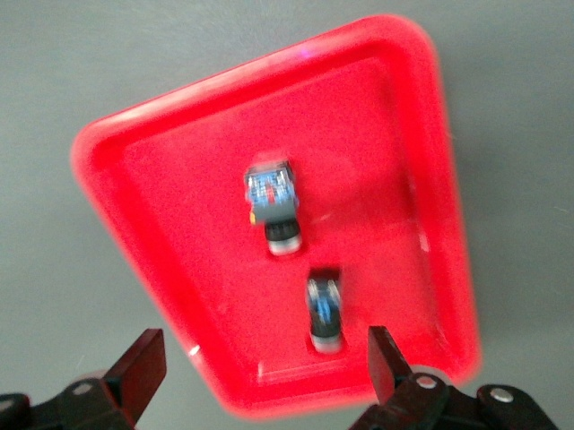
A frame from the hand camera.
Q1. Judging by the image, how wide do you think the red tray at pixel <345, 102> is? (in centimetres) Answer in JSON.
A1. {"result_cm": 26.8}

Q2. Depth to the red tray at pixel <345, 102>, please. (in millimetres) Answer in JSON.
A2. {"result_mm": 254}

